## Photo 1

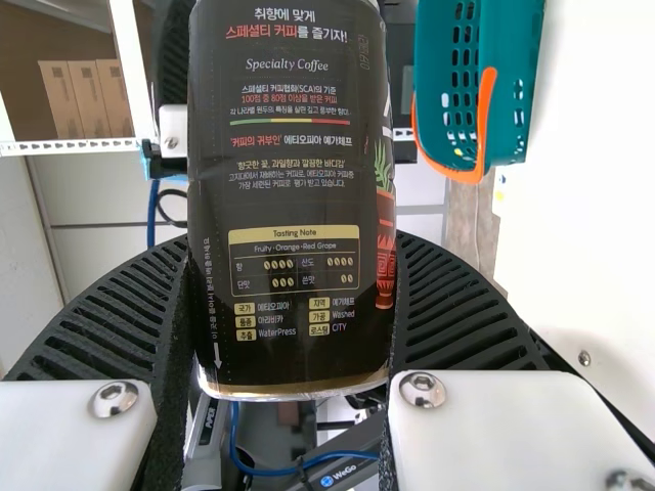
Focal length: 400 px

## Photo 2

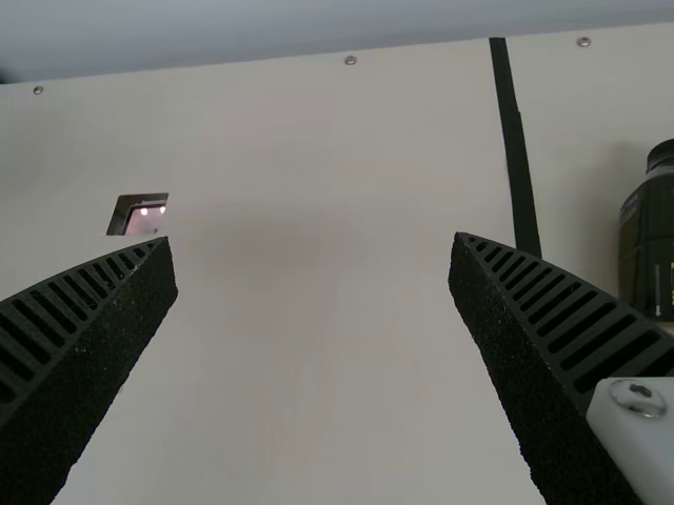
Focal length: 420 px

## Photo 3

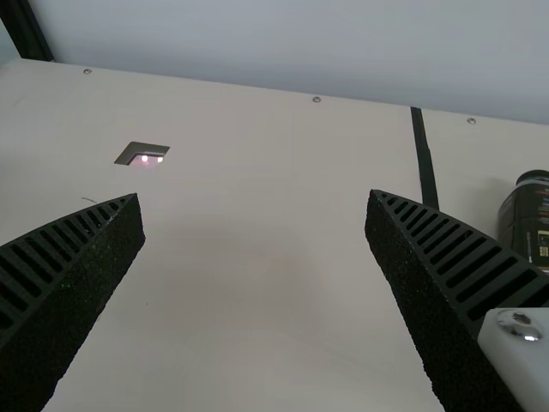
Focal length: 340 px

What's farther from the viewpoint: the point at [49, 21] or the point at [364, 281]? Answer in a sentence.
The point at [49, 21], it's more distant.
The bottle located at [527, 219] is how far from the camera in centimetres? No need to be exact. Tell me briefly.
About 33cm from the camera.
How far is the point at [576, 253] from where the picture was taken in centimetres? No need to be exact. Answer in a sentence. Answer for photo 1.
It's about 39cm away.
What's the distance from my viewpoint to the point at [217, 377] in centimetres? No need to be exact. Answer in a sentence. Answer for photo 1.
I'd estimate 10cm.
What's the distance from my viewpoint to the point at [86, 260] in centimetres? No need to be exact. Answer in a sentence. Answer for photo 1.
I'd estimate 304cm.
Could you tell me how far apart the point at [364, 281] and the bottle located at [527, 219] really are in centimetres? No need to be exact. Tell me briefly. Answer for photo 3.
Around 17cm.
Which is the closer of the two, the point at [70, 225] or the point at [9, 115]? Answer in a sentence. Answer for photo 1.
The nearer one is the point at [9, 115].
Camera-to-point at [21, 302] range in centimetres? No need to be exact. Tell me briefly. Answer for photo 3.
Roughly 7cm from the viewpoint.
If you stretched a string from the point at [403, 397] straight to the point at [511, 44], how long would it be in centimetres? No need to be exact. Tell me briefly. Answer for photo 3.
Roughly 54cm.
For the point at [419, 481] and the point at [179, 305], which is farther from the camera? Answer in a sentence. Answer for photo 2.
The point at [179, 305] sits farther back.
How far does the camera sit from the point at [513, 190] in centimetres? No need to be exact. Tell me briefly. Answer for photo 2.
Around 38cm.
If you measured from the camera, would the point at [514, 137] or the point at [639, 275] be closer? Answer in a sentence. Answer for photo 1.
It looks like the point at [639, 275] is nearer.
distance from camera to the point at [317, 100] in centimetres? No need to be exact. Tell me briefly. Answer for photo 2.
About 47cm from the camera.
